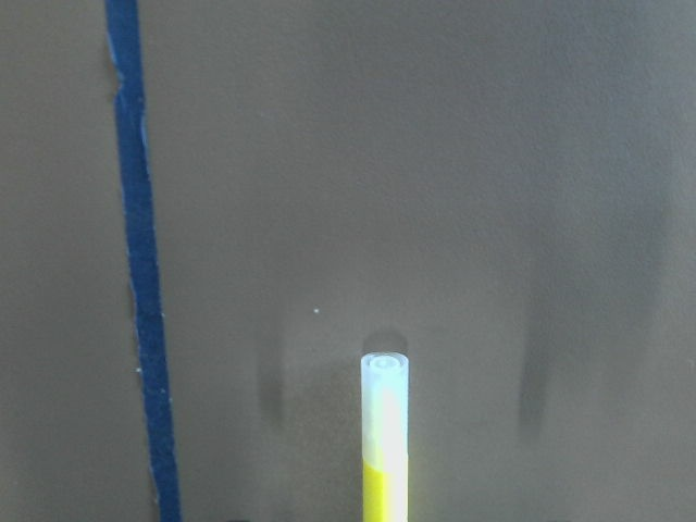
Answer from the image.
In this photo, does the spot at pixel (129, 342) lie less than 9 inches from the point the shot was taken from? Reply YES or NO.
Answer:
YES
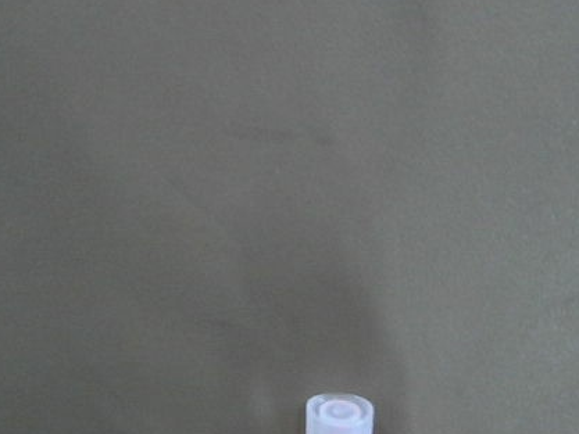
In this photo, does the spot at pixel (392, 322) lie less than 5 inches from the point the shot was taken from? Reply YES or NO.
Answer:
NO
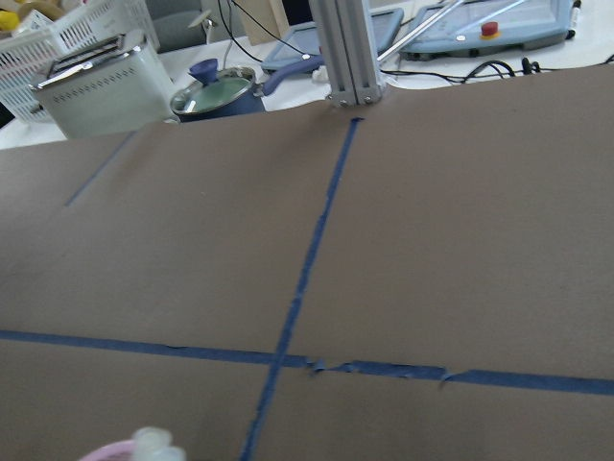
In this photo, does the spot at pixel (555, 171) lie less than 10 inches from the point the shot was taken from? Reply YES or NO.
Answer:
NO
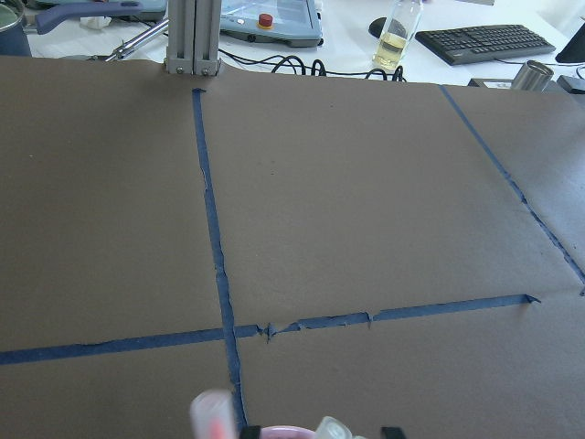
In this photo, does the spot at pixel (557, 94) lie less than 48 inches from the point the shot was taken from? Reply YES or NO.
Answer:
YES
